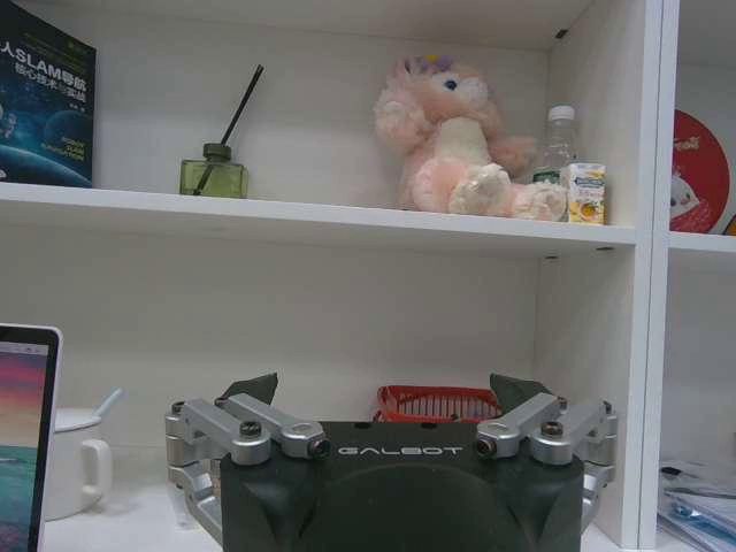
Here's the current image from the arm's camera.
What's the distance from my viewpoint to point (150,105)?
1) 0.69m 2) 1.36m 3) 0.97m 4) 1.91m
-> 1)
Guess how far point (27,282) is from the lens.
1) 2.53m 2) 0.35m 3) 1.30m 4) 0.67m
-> 4)
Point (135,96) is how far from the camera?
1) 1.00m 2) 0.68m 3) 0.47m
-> 2)
